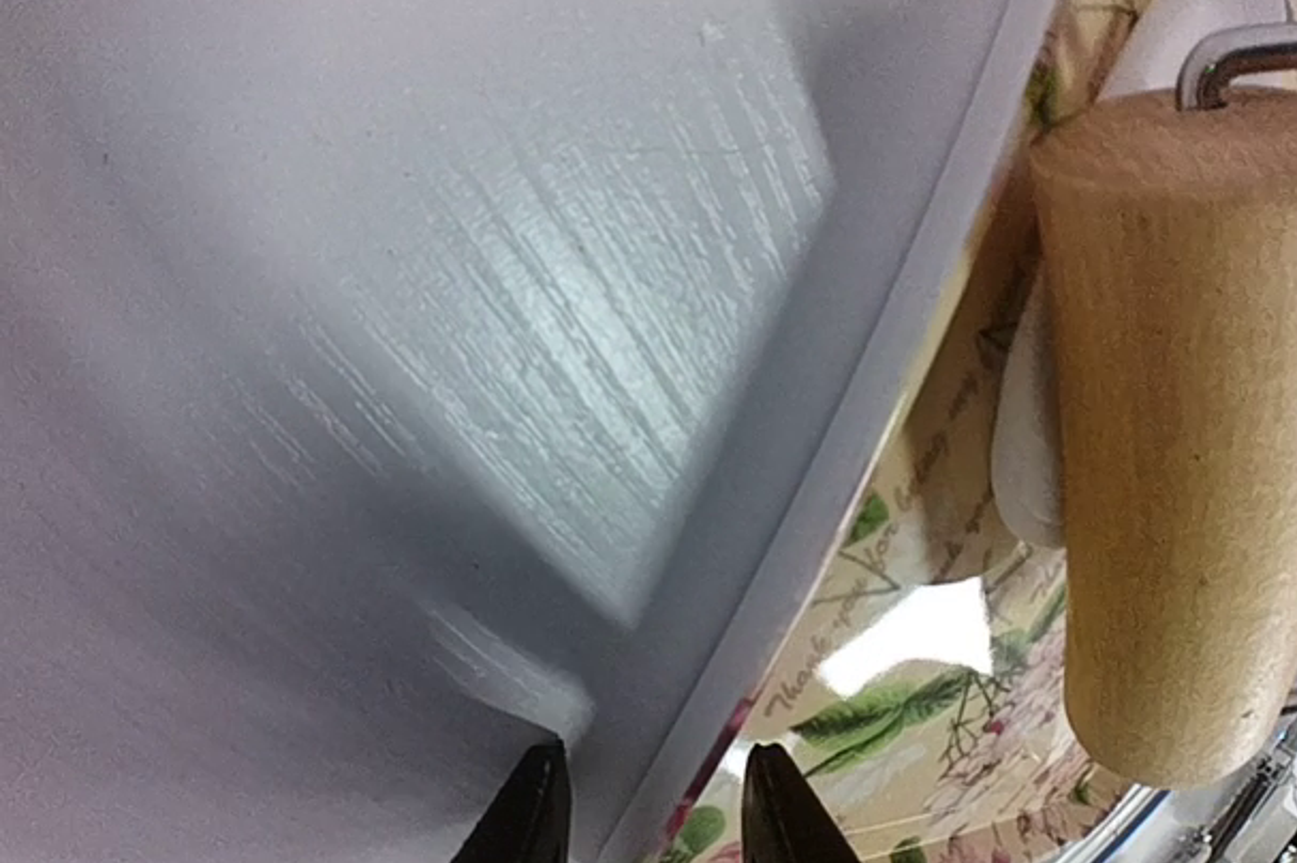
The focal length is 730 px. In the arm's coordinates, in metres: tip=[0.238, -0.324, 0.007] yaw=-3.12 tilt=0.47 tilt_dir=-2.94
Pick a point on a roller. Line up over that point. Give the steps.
Roller: at (1210, 436)
Going straight down, the gripper lands at: (667, 769)
Error right in the picture ≈ 0.040 m
Error up in the picture ≈ 0.057 m
Picture right, in the arm's axes = (cos(yaw), sin(yaw)) = (cos(-3.12), sin(-3.12)) = (-1.000, -0.022)
Picture up, in the arm's axes = (-sin(yaw), cos(yaw)) = (0.022, -1.000)
Move = error right × picture right + error up × picture up = 0.040 × (-1.000, -0.022) + 0.057 × (0.022, -1.000) = (-0.039, -0.058) m
New position = tip + move = (0.238, -0.324) + (-0.039, -0.058) = (0.199, -0.382) m
Length of the move = √((-0.039)² + (-0.058)²) = 0.070 m
Already lined up (within 0.02 m)? 0.070 ≥ 0.02, so no
